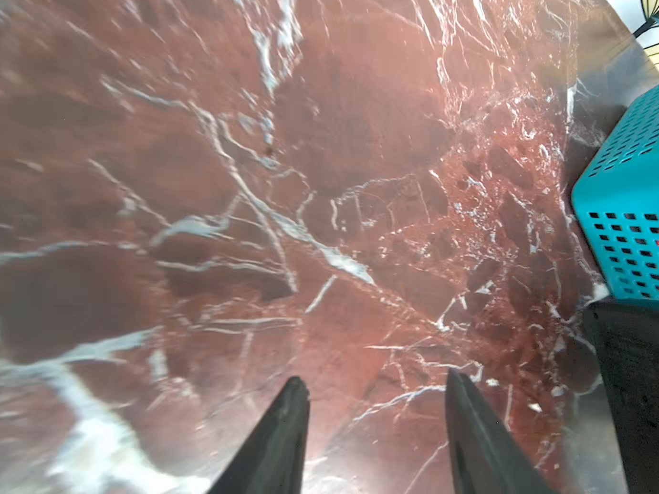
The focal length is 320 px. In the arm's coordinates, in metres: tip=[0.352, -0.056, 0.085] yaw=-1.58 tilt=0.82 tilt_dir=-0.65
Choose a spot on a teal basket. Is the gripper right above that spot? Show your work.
Teal basket: at (656, 206)
Going straight down, the gripper lands at: (298, 340)
Error right in the image ~ 0.219 m
Error up in the image ~ 0.068 m
Image right, in the arm's axes = (cos(yaw), sin(yaw)) = (cos(-1.58), sin(-1.58)) = (-0.009, -1.000)
Image up, in the arm's axes = (-sin(yaw), cos(yaw)) = (1.000, -0.009)
Move = error right * image right + error up * image up = 0.219 * (-0.009, -1.000) + 0.068 * (1.000, -0.009) = (0.066, -0.220) m
New position = tip + move = (0.352, -0.056) + (0.066, -0.220) = (0.418, -0.276) m
Distance to move = sqrt(0.066**2 + (-0.220)**2) = 0.230 m
Lined up (within 0.02 m)? 0.230 >= 0.02, so no
